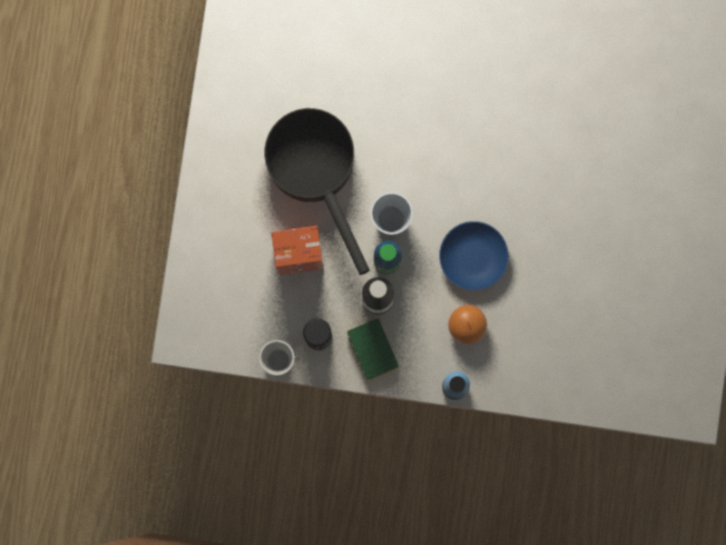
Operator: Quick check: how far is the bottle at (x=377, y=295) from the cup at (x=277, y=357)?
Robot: 31 centimeters.
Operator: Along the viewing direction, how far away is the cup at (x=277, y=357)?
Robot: 447 centimeters.
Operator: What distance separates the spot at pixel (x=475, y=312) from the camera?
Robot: 443 centimeters.
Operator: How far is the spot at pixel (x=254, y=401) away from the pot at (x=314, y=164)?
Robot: 80 centimeters.
